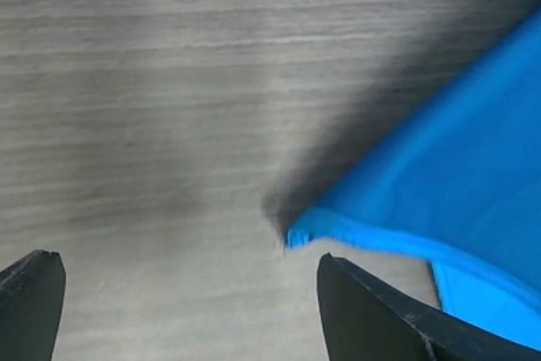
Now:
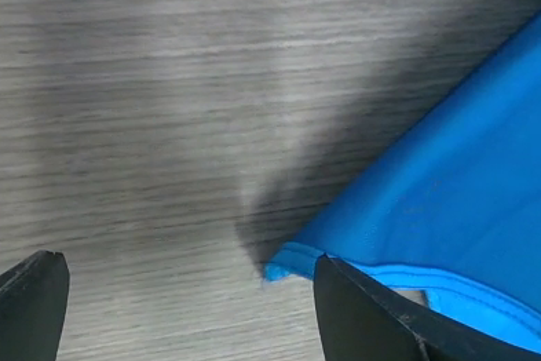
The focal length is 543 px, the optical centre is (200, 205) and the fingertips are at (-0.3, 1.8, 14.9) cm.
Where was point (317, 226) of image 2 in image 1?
[331, 196]
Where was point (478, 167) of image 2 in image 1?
[475, 150]
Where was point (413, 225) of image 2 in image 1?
[417, 199]
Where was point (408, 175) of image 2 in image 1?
[413, 155]
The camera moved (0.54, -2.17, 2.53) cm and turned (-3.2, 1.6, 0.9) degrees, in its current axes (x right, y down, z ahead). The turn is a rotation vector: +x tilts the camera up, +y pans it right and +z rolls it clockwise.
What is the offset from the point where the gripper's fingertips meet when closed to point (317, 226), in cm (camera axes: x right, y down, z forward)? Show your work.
Same point in image 1: (331, 196)
Lens distortion: small
With the camera's turn undone = (331, 196) rotated by (3.2, -1.6, -0.9) degrees = (315, 164)
Parallax in y = 164 - 226 = -62 px
Pixels from centre = 164 - 205 = -41 px
Depth = (focal length * move down - pixels from centre * move ahead) / parallax = (543 * (-2.17) - (-41) * 2.53) / (-62) = (-1178.31 - (-103.73)) / (-62) = -1074.58 / (-62) = 17.3 cm
Right of the camera = (x - centre x) * depth / focal length = (317 - 200) * 17.3 / 543 = 3.7 cm
Down from the camera = (y - centre y) * depth / focal length = (226 - 205) * 17.3 / 543 = 0.7 cm
Offset = (right, down, depth) - fingertips = (3.7, 0.7, 17.3) - (-0.3, 1.8, 14.9) = (4.0, -1.1, 2.4) cm
Between the fingers? no
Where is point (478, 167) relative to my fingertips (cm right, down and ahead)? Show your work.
Same point in image 1: (475, 150)
Lens distortion: small
With the camera's turn undone = (475, 150) rotated by (3.2, -1.6, -0.9) degrees = (457, 116)
Parallax in y = 116 - 167 = -51 px
Pixels from centre = 116 - 205 = -89 px
Depth = (focal length * move down - pixels from centre * move ahead) / parallax = (543 * (-2.17) - (-89) * 2.53) / (-51) = (-1178.31 - (-225.17)) / (-51) = -953.14 / (-51) = 18.7 cm
Right of the camera = (x - centre x) * depth / focal length = (478 - 200) * 18.7 / 543 = 9.6 cm
Down from the camera = (y - centre y) * depth / focal length = (167 - 205) * 18.7 / 543 = -1.3 cm
Offset = (right, down, depth) - fingertips = (9.6, -1.3, 18.7) - (-0.3, 1.8, 14.9) = (9.9, -3.1, 3.8) cm
Between the fingers? no
